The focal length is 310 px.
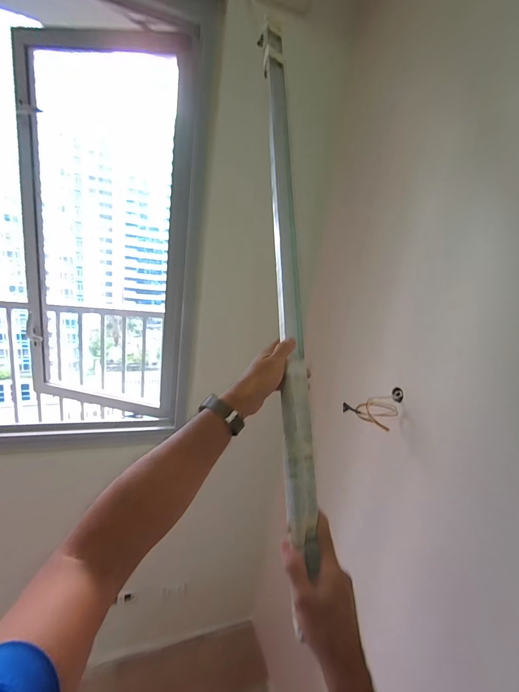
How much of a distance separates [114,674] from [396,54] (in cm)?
210.3

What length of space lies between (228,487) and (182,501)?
4.237 feet

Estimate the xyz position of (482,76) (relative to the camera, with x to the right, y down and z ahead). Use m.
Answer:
(0.389, -0.469, 0.547)

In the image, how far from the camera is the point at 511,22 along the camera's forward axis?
49.3cm

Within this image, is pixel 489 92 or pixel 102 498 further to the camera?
pixel 489 92

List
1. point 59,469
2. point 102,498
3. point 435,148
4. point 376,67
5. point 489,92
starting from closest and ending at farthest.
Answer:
point 102,498 → point 489,92 → point 435,148 → point 376,67 → point 59,469

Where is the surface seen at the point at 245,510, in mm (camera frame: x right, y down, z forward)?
(-69, 789, 1506)

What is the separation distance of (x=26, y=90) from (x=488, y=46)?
120.6 centimetres

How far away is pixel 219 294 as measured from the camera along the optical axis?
0.994 metres

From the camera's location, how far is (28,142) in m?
1.003

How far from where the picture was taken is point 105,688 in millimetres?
1139

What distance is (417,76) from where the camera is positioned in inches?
26.28

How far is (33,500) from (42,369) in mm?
756

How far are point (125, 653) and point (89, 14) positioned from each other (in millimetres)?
2070

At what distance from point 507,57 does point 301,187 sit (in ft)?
1.659

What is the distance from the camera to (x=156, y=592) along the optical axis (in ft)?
4.294

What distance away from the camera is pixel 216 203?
92.1 centimetres

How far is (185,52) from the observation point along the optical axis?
82.4cm

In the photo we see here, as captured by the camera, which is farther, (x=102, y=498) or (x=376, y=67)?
(x=376, y=67)

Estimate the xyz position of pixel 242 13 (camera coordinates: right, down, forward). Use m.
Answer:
(-0.042, -0.814, 0.768)

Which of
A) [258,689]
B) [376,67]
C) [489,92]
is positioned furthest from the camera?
[258,689]

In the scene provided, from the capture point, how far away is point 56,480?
1533mm

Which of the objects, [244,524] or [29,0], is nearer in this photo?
[29,0]
